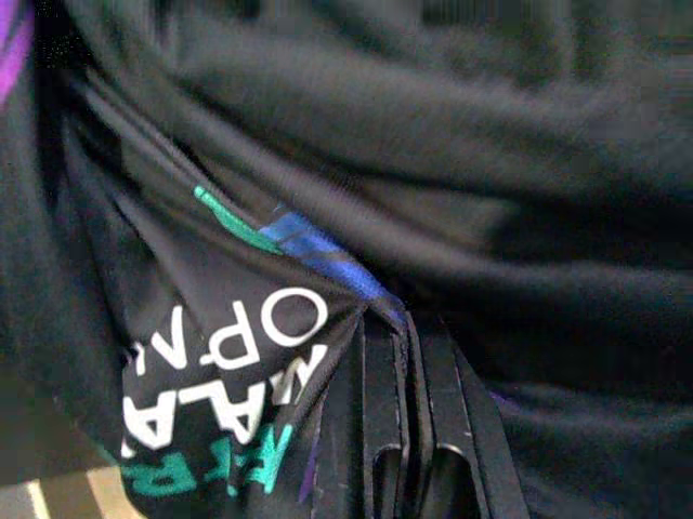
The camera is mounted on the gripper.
Quick one: depth of the spot at <77, 291>, in inches? Round it. Return JSON.
Answer: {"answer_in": 4}
For this image, determine the depth of the spot at <545, 61>. Answer in inches. Round it. Return JSON.
Answer: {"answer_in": 3}
Find the depth of the spot at <122, 353>. Answer in inches. Round it. Return JSON.
Answer: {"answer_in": 5}
